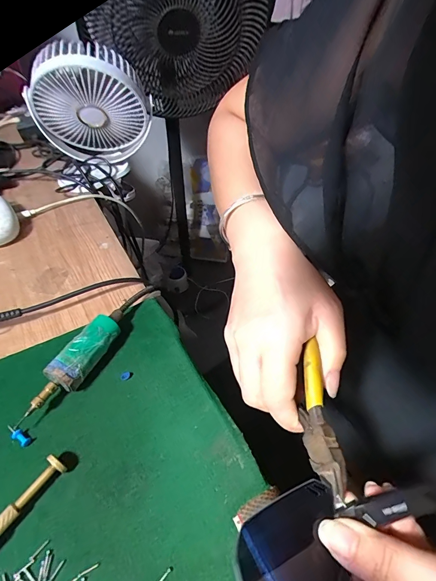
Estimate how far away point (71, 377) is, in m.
0.27
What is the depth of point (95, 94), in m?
0.41
